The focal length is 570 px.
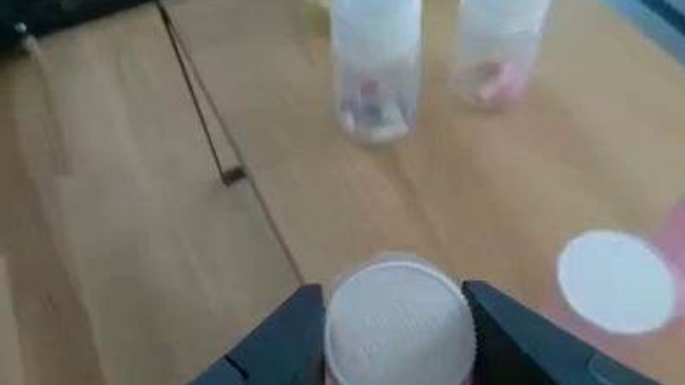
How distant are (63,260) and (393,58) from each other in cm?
29.0

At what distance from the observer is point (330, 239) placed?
0.210 meters

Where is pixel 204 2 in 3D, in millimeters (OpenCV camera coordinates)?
(-71, -98, 295)

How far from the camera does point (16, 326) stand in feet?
1.155

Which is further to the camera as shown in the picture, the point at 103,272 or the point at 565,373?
the point at 103,272

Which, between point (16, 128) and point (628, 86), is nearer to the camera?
point (628, 86)

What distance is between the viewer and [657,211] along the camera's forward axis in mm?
213

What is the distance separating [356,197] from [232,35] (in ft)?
0.375

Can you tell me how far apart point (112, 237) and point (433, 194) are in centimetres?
25.8

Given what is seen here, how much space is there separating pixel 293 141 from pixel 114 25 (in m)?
0.369

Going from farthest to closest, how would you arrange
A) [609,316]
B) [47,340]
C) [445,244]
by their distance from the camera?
1. [47,340]
2. [445,244]
3. [609,316]

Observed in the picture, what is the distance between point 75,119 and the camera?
45.6 cm

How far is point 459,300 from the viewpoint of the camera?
0.095 meters

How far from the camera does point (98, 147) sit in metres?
0.438

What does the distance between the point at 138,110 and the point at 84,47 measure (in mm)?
104

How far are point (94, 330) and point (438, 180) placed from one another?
0.805 feet

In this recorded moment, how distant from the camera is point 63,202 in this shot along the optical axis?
1.337 ft

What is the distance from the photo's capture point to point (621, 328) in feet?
0.399

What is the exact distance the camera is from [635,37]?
271mm

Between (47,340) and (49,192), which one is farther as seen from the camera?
(49,192)

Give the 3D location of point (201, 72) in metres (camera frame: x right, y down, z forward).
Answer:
(-0.066, -0.056, 0.265)

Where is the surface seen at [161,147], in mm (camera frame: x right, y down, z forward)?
(-139, -35, 435)

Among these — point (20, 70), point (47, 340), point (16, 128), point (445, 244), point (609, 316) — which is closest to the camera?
point (609, 316)
